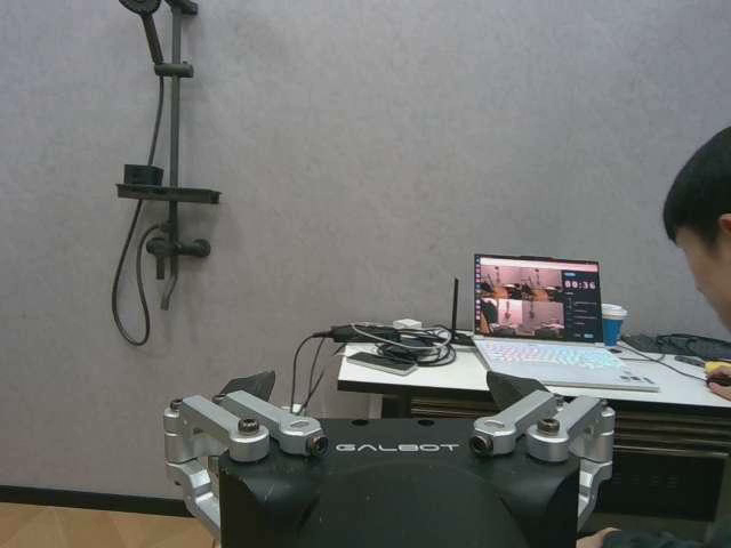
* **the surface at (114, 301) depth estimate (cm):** 146
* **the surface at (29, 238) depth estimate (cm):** 145
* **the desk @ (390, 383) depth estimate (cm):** 93
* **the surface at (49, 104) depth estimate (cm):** 139
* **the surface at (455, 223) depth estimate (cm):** 139
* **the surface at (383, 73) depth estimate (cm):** 134
